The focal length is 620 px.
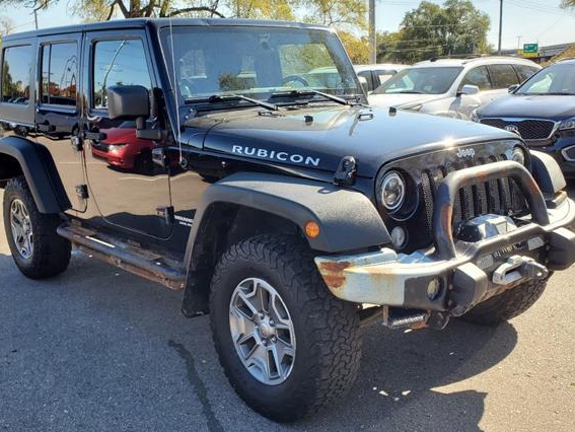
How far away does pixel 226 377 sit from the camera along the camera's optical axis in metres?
3.40

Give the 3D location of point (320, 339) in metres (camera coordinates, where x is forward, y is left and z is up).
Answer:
(2.74, -0.15, -0.54)

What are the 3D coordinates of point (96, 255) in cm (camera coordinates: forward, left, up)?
(439, 136, -28)

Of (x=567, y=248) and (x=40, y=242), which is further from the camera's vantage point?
(x=40, y=242)

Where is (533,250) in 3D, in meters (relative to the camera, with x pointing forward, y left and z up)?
(3.23, -1.28, -0.18)

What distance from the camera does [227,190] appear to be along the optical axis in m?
3.02

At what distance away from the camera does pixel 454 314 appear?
2802 mm

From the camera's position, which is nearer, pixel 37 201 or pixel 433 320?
pixel 433 320

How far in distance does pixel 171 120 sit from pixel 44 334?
5.99 feet

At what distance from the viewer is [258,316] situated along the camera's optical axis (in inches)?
122

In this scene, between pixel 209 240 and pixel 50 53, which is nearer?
pixel 209 240

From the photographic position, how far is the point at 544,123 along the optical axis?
7.77 meters

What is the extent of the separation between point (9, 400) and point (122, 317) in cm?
120

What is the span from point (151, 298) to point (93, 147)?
4.29 ft

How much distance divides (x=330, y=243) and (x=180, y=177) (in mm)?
1332

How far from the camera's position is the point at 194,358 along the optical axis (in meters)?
3.81

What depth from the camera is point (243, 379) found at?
318cm

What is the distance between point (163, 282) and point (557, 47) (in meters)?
80.2

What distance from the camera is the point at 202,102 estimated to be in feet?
12.1

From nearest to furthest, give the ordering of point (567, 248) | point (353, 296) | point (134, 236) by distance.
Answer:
point (353, 296)
point (567, 248)
point (134, 236)

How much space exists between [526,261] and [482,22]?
83.4m

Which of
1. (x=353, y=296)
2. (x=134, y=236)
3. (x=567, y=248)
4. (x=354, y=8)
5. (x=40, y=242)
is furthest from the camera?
(x=354, y=8)

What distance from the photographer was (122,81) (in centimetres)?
396
